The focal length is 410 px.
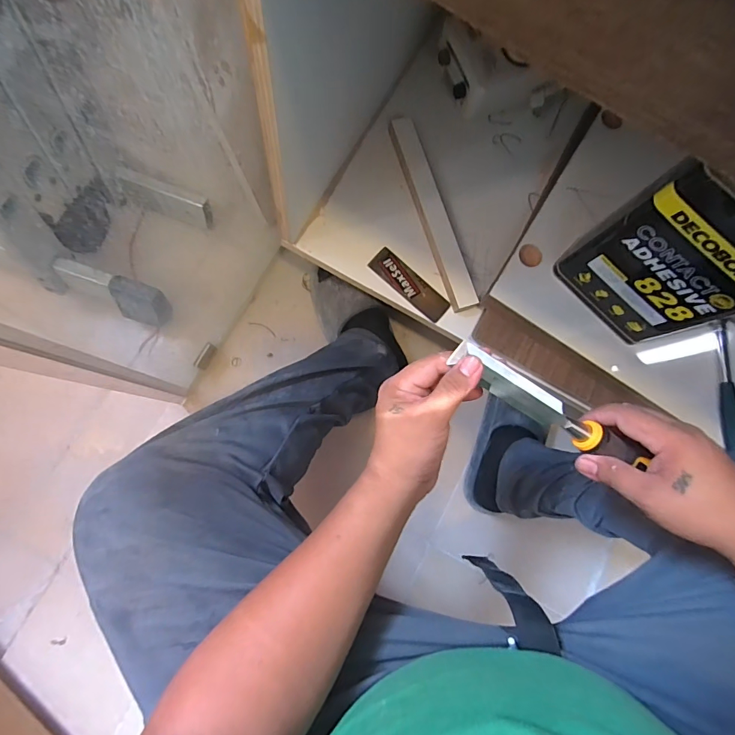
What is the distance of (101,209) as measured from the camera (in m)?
0.686

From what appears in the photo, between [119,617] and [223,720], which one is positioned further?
[119,617]

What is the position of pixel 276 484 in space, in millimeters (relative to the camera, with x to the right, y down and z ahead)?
(-98, 126, 446)

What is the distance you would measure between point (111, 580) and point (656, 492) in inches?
16.87

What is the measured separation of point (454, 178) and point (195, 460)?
0.551 m

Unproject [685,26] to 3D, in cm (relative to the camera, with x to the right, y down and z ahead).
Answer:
(13.7, -14.7, 17.8)

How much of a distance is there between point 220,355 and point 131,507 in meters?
0.385

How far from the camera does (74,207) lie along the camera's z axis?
2.074 ft

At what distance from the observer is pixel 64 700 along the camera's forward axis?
605mm

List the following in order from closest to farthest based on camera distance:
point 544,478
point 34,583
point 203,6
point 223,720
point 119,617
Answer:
point 223,720 → point 203,6 → point 119,617 → point 544,478 → point 34,583

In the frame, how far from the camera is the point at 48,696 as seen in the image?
1.956ft

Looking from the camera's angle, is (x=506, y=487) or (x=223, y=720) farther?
(x=506, y=487)

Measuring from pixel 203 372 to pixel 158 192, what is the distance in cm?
32.1

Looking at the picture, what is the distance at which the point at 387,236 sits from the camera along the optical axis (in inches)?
25.18

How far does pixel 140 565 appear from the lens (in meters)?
0.331

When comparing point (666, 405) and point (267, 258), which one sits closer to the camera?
point (666, 405)

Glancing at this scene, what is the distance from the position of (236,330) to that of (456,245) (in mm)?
389

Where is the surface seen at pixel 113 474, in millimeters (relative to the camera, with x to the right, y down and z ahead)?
(-229, 97, 373)

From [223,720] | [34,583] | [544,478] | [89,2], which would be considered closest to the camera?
[89,2]

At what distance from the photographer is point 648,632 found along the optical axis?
0.341m

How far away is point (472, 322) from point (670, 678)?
0.440m

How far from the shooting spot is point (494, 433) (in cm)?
68.3

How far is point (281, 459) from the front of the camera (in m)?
0.458
